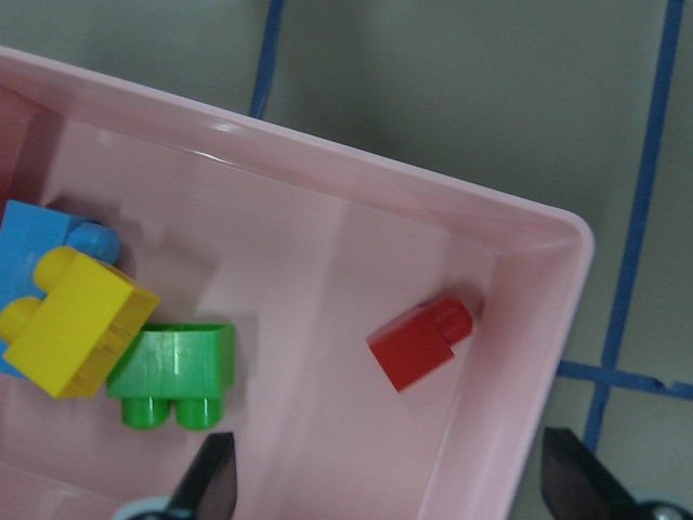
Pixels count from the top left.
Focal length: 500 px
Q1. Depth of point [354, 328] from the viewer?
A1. 12.1 inches

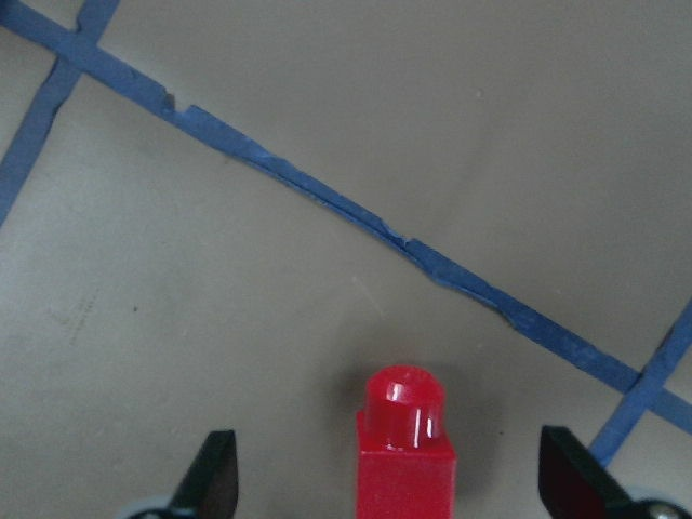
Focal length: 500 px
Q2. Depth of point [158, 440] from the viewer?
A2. 7.4 inches

